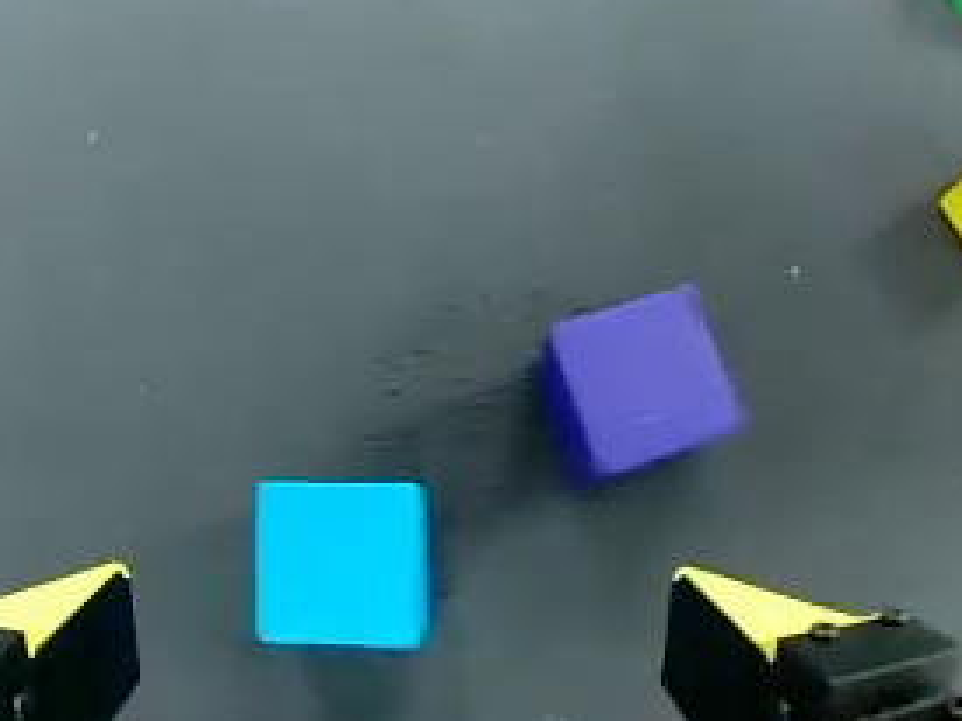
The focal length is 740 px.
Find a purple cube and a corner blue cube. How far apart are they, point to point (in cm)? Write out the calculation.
Purple cube: pixel (641, 379), depth ≈ 13.1 cm
Corner blue cube: pixel (337, 561), depth ≈ 12.6 cm
Difference in the image plane ≈ 6.5 cm
Depth difference = 13.1 − 12.6 = 0.5 cm
Total distance = √(difference in the image plane² + depth difference²) = √(6.5² + 0.5²) = 6.5 cm
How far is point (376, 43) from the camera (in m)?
0.197
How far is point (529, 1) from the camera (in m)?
0.198
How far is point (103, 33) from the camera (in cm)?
21.0
